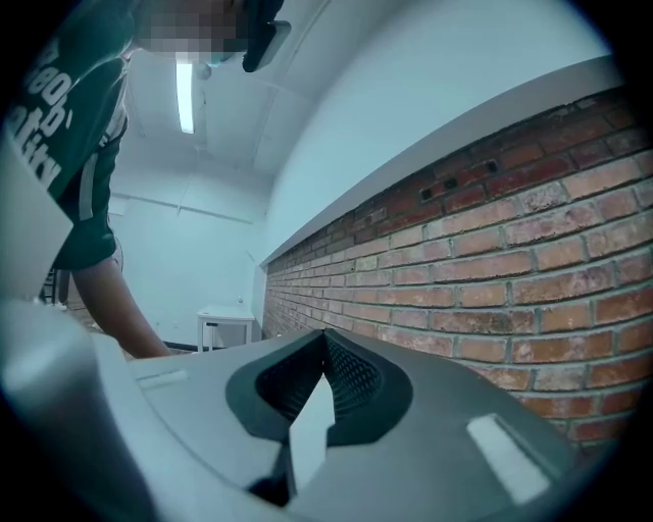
- Camera-to-spot at pixel [241, 210] range?
- 237 cm
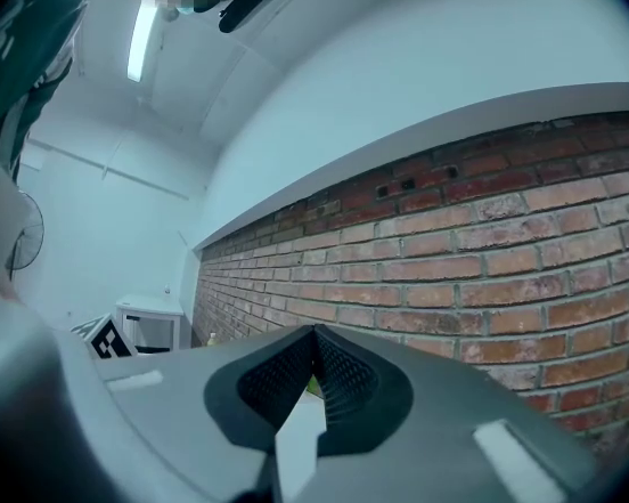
- Camera-to-spot at pixel [294, 157] range?
- 59 cm
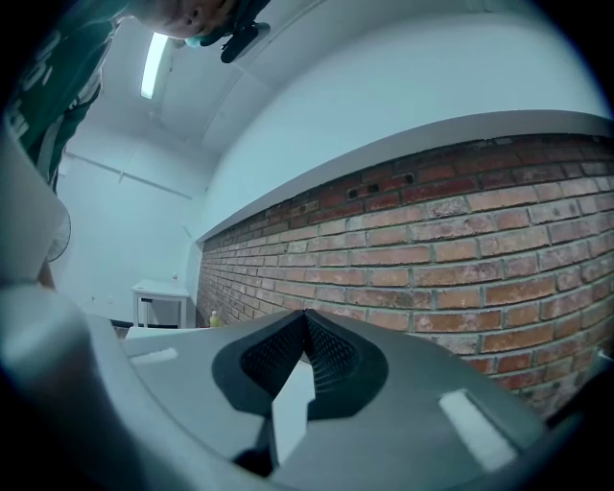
- Camera-to-spot at pixel [202, 148] range?
- 208 cm
